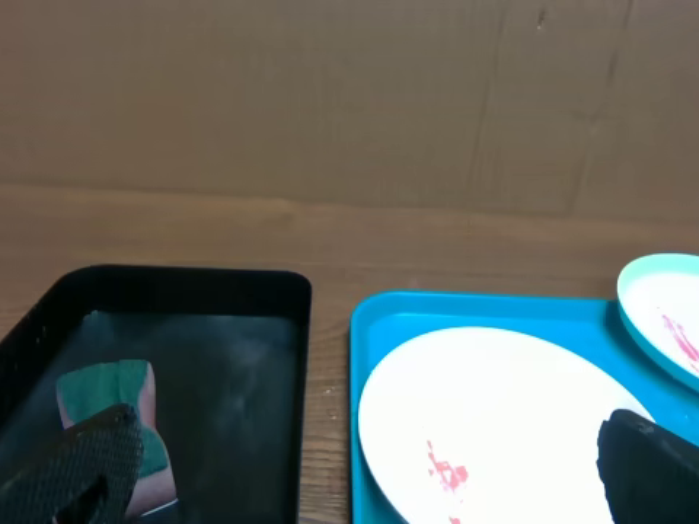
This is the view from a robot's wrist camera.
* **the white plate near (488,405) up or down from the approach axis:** down
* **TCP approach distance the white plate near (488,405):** 17 centimeters
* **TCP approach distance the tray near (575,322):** 28 centimeters
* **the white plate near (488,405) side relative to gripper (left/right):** right
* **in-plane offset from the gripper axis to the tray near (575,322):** 18 centimeters right / 16 centimeters down
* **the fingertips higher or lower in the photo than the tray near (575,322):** lower
